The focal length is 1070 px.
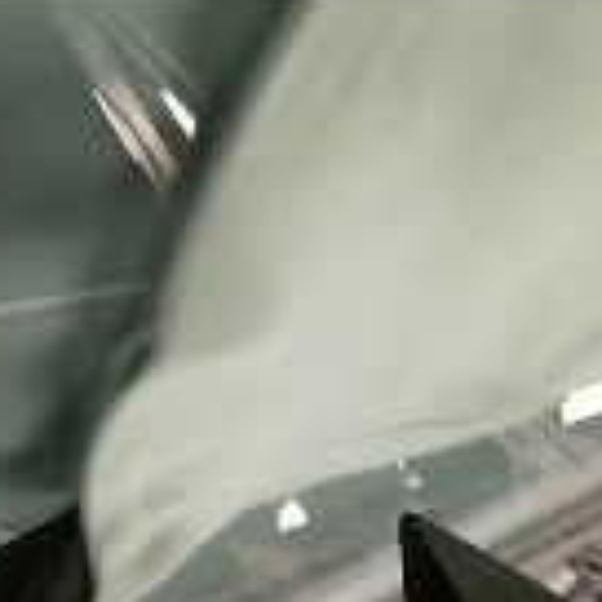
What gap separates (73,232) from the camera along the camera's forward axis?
0.452 feet

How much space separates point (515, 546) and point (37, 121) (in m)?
0.356

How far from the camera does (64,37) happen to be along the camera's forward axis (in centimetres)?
11.6

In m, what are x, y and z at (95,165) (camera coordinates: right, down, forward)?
(-0.025, -0.017, 0.132)

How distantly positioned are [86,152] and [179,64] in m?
0.015

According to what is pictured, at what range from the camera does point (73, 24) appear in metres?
0.116

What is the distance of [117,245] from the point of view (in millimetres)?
145

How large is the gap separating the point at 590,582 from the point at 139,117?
415 mm

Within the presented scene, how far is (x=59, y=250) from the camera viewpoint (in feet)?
0.454

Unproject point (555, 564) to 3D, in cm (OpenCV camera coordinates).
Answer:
(11.2, 11.6, 46.5)

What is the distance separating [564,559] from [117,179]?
1.277 feet

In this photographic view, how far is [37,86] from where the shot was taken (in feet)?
0.389

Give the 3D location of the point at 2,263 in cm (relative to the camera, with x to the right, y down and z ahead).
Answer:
(-3.8, -0.5, 13.4)

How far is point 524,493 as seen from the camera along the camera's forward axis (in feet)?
1.260

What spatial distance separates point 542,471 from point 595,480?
0.075 metres

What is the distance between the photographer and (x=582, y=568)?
481 mm

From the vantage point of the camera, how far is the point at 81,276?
0.145 m
